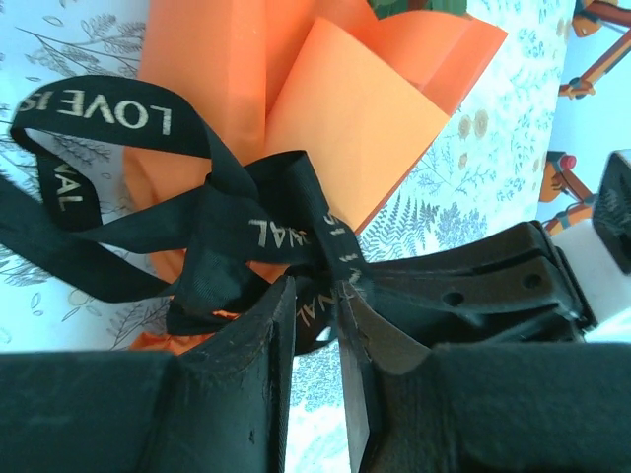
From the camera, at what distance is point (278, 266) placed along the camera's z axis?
0.172 metres

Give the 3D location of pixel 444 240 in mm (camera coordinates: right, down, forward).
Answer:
(158, 4, 460)

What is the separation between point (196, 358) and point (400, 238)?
341mm

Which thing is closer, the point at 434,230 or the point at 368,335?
the point at 368,335

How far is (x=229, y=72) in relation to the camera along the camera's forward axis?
6.13 inches

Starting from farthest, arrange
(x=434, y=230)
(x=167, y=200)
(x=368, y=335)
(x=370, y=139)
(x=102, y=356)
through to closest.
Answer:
(x=434, y=230)
(x=370, y=139)
(x=167, y=200)
(x=368, y=335)
(x=102, y=356)

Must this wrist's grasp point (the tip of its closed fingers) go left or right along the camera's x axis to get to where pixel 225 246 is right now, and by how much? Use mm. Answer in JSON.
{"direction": "left", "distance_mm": 35}

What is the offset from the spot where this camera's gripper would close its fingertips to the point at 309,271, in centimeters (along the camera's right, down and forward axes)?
(-0.2, -0.3, 2.6)

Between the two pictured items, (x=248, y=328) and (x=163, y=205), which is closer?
(x=248, y=328)

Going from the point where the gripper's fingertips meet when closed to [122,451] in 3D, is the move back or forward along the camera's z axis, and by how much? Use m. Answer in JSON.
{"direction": "back", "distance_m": 0.115}

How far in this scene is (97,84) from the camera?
135mm

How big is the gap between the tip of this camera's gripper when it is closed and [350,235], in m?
0.034

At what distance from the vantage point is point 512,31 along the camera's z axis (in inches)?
18.17

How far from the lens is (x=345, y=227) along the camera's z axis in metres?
0.172

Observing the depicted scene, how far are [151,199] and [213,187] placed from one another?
5.2 centimetres

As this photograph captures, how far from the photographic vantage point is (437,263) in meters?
0.190

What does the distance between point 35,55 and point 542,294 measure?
0.781ft

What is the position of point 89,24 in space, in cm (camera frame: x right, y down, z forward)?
(-10.4, -10.0, 17.9)

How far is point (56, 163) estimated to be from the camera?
181mm

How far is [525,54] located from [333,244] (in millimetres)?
496

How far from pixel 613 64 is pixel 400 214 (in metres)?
0.528

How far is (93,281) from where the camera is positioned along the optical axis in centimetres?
19.7

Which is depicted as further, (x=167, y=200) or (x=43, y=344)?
(x=43, y=344)

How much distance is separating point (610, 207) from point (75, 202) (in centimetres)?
24.8

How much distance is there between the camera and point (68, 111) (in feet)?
0.437

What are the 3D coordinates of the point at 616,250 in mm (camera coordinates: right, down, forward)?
(135, 6, 169)

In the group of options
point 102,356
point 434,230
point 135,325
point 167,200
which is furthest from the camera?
point 434,230
